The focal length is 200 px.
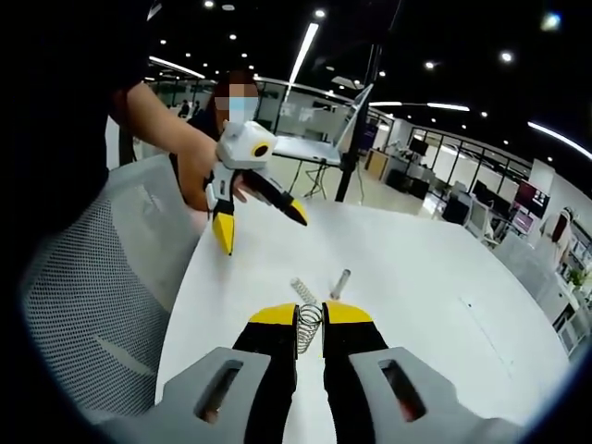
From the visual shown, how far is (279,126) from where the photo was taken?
5.285 m

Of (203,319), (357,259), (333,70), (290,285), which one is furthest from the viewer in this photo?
(333,70)

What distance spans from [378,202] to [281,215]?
11.060 feet

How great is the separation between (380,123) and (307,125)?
2366mm

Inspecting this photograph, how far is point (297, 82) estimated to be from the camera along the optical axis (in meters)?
4.774

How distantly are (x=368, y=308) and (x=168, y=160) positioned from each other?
1.372 feet

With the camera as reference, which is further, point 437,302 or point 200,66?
point 200,66

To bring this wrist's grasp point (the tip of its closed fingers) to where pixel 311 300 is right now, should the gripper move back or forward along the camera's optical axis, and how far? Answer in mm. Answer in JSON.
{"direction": "forward", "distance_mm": 149}

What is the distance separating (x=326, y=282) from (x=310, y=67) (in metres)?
5.772

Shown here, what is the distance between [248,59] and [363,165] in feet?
15.404

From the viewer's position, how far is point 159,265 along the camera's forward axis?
218 millimetres

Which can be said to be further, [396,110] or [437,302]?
[396,110]

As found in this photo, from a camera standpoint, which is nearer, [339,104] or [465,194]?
[465,194]

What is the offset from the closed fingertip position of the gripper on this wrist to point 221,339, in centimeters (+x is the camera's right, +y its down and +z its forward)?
(-10.2, 8.3, 6.0)

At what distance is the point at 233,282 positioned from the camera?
0.272 meters

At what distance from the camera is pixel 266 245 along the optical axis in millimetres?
375

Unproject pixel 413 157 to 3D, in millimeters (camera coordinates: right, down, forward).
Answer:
(2981, -1669, 4615)

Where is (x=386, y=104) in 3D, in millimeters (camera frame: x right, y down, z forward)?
(2548, -3561, 4975)

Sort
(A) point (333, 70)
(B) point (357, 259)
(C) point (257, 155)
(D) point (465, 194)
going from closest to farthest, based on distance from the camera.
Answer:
1. (C) point (257, 155)
2. (B) point (357, 259)
3. (D) point (465, 194)
4. (A) point (333, 70)

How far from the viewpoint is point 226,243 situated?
0.689ft

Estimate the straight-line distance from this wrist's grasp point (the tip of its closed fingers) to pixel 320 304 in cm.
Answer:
16.6

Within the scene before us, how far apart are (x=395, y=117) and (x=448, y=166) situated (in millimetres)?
2309

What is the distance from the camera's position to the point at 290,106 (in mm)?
5075

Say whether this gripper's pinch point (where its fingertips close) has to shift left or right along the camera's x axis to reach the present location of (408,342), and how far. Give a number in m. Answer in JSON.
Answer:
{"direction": "right", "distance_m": 0.157}

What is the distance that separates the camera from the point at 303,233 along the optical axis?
1.465 ft

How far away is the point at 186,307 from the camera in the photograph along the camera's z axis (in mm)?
206

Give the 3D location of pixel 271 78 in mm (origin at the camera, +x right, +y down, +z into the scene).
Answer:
(-973, -4184, 4710)
